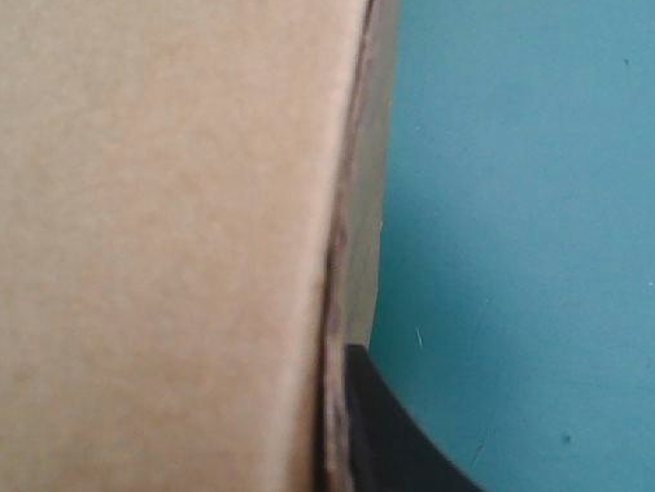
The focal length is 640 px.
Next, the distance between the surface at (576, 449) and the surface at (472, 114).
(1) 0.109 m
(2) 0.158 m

2

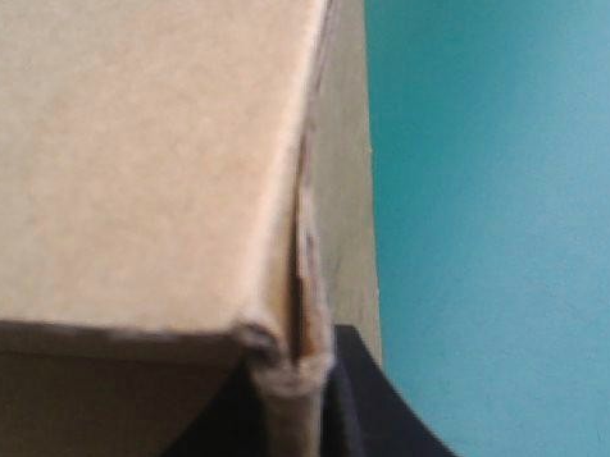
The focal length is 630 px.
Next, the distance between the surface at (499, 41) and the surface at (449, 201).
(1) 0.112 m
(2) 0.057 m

1

